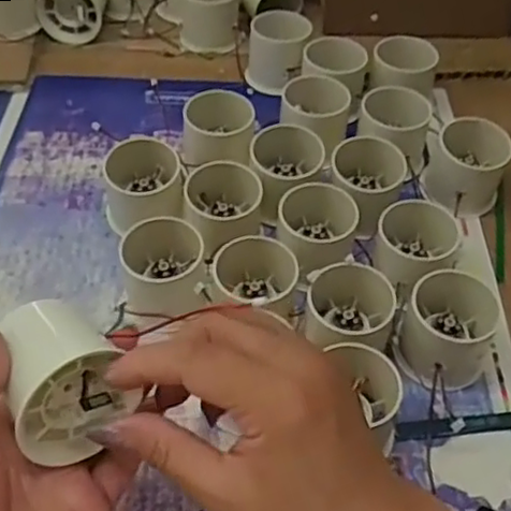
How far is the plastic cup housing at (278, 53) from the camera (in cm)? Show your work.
Edge pixels: (278, 10), (278, 95)
Real span ≈ 7.3 cm
Span in pixels = 95 − 10 = 85 px
Focal length ≈ 700 px
Distance = focal length × real span ÷ span in pixels = 700 × 7.3 ÷ 85 = 60.1 cm
